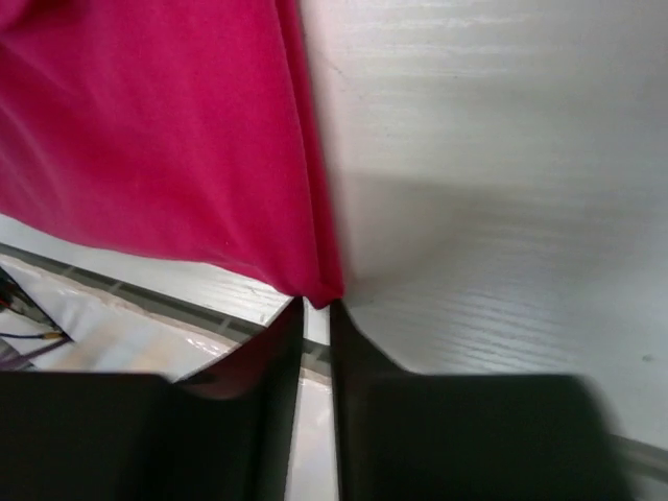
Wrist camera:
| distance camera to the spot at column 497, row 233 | 0.098m |
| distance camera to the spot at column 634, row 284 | 0.090m |
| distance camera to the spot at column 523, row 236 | 0.095m |
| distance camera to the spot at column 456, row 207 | 0.098m |
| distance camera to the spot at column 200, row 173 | 0.126m |
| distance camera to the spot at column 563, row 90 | 0.072m |
